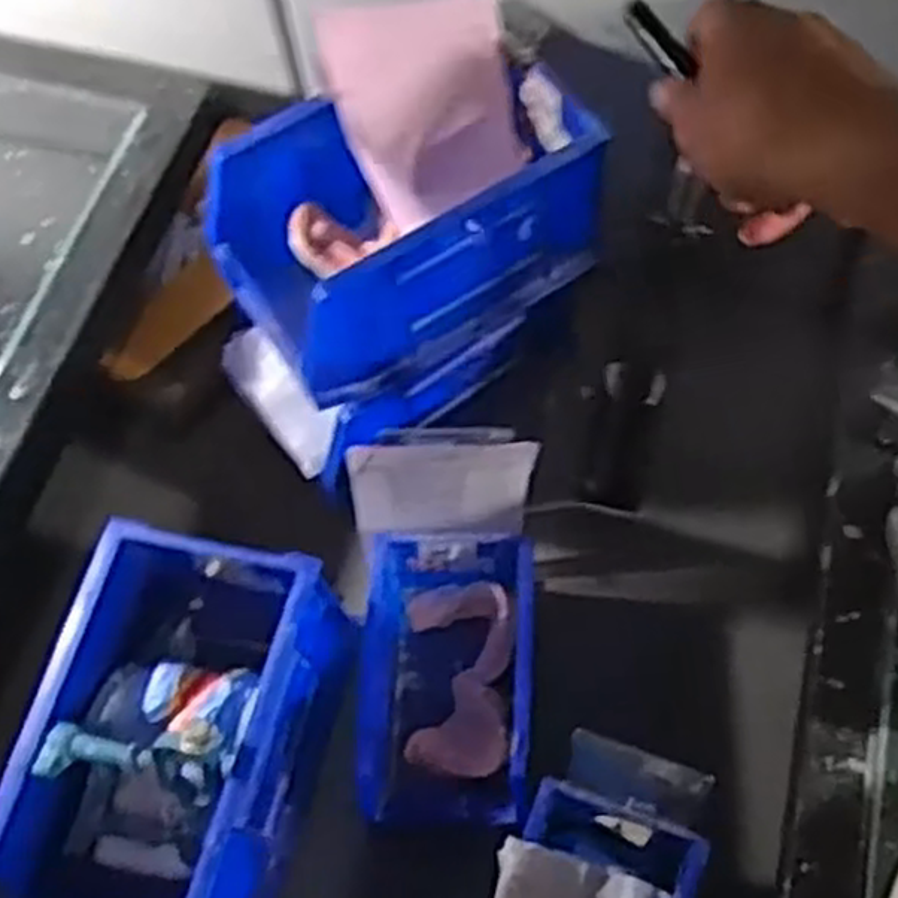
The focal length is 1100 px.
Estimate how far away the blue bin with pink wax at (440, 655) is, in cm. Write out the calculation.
Edge pixels: (447, 535), (442, 824)
Physical size ≈ 18.3 cm
Size in the image = √((447 - 442)² + (824 - 535)²) = 289 px
Depth = focal length × physical size / size in the image = 1100 × 18.3 / 289 = 69.7 cm
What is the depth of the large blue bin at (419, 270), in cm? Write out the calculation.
Edge pixels: (205, 242), (596, 242)
Physical size ≈ 24.6 cm
Size in the image = 596 - 205 = 391 px
Depth = focal length × physical size / size in the image = 1100 × 24.6 / 391 = 69.2 cm
